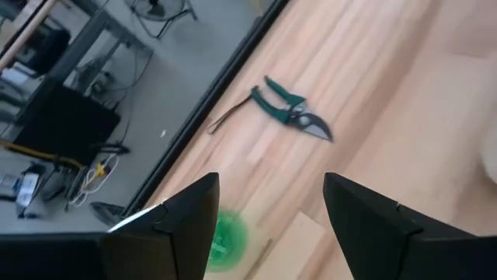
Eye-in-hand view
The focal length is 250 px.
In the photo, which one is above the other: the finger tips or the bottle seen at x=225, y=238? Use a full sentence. In the photo, the finger tips are above the bottle seen at x=225, y=238.
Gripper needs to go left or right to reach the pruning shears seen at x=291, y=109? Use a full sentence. To line up with the pruning shears seen at x=291, y=109, the gripper must shift right.
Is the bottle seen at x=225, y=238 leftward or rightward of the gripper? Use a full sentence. To grasp the bottle seen at x=225, y=238, the jaws have to slide left.
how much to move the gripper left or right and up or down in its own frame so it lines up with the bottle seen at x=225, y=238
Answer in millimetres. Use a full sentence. The sideways and vertical offset from the gripper's axis to the bottle seen at x=225, y=238 is 46 mm to the left and 191 mm down.
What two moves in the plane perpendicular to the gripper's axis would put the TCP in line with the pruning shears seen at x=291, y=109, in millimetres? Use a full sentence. The alignment correction needed for the pruning shears seen at x=291, y=109 in gripper coordinates is 51 mm to the right and 28 mm down.
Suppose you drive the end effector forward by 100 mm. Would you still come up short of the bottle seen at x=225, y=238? Yes.
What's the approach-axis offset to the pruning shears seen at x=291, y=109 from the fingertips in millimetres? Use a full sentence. Along where the gripper points, the separation between its tips and the pruning shears seen at x=291, y=109 is 279 mm.
